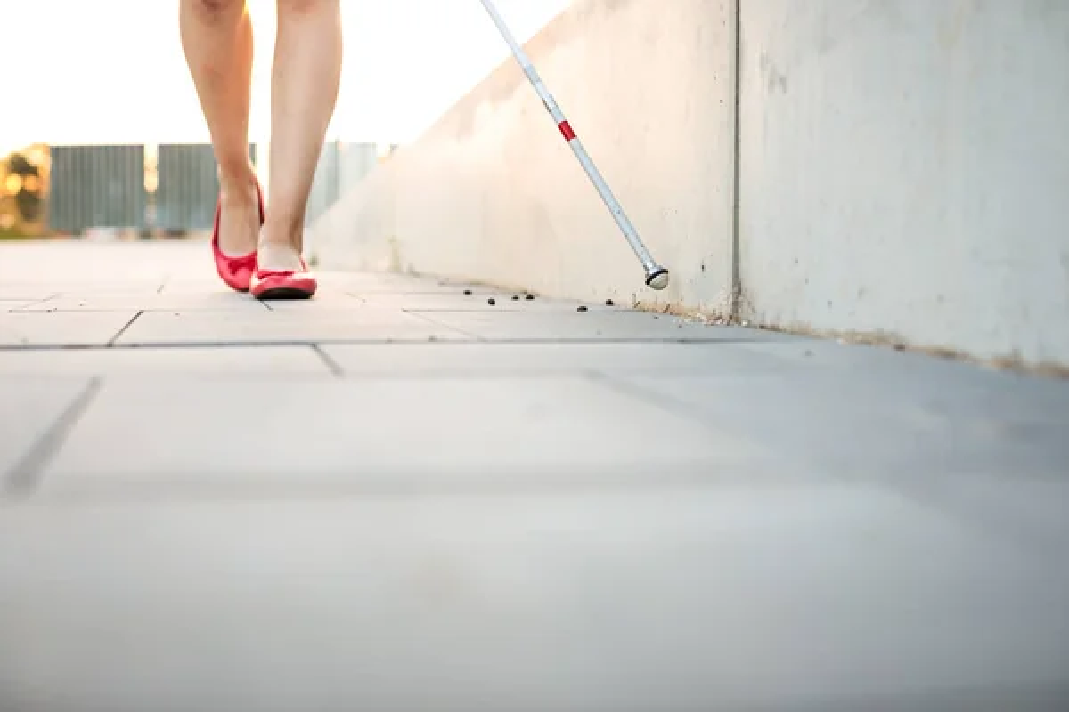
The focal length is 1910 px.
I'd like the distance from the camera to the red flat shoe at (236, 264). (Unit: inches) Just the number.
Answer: 106.7
